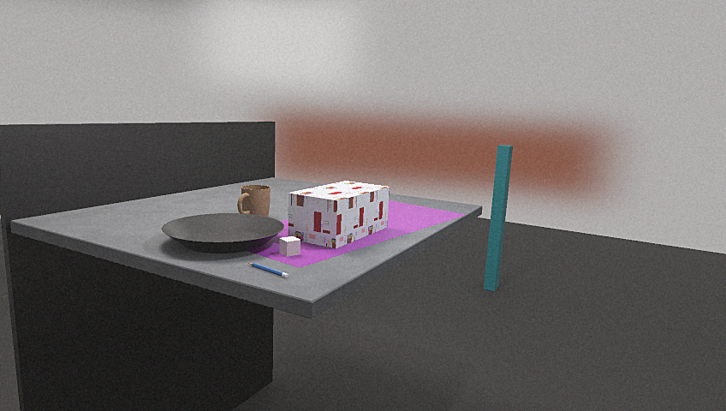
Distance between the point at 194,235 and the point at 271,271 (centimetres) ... 29.9
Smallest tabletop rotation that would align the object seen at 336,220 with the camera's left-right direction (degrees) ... 60
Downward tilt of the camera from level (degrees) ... 11
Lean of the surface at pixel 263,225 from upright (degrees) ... 50
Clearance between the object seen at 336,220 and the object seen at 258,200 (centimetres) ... 15.6
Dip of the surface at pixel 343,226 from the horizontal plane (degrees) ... 90
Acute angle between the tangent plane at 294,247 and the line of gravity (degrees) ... 0
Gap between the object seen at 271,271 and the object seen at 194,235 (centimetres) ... 5.2
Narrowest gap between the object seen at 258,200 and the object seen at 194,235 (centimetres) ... 4.2
